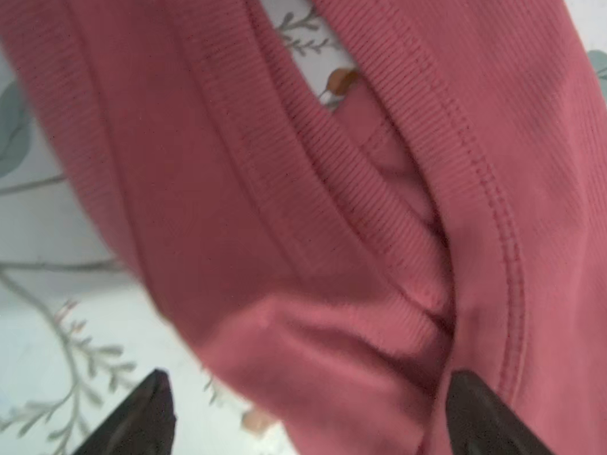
<question>distance from camera to the red cloth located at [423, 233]? Reply in plain English.</question>
<answer>12.2 centimetres or so.</answer>
<question>In the picture from the camera on the wrist, what's the up/down difference between the red cloth and the gripper's direction line? Reply in plain English.</question>
<answer>Target offset 1.7 centimetres up.</answer>
<question>need to line the fingers up with the red cloth, which way, left or right? Reply in plain English.</question>
<answer>For the red cloth, it's right.</answer>
